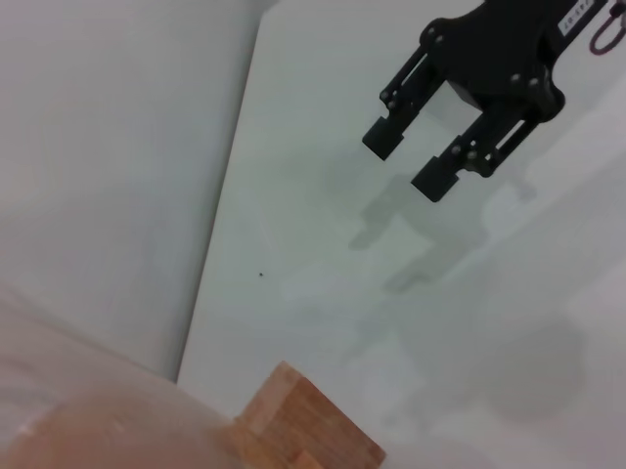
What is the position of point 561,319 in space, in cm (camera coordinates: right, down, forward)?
(15.6, 5.1, 36.7)

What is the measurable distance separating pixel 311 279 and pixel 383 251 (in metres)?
0.059

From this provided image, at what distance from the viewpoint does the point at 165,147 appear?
0.493m

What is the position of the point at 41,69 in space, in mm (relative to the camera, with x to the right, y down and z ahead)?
(-171, -108, 388)

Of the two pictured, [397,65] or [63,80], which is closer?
[63,80]

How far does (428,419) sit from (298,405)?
13.2 cm

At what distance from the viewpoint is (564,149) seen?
1.400ft

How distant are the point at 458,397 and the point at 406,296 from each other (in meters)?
0.078

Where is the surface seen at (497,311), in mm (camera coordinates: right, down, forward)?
(123, 48, 386)

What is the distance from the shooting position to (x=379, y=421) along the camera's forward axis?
37.8cm

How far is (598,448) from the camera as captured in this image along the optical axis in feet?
1.066

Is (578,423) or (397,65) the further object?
(397,65)

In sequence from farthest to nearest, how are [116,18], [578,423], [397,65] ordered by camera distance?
[397,65] → [116,18] → [578,423]

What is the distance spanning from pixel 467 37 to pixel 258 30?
1.296ft

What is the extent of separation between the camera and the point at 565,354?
0.356 meters

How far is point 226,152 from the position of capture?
0.572 meters

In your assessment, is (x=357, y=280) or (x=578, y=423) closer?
(x=578, y=423)

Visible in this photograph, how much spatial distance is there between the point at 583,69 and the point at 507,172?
104 mm

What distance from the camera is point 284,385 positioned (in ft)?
0.858

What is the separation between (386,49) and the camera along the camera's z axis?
55.3 cm

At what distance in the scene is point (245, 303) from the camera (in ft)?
1.533

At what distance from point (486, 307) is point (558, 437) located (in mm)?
89

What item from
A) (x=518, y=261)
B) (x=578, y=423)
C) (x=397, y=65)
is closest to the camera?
(x=578, y=423)
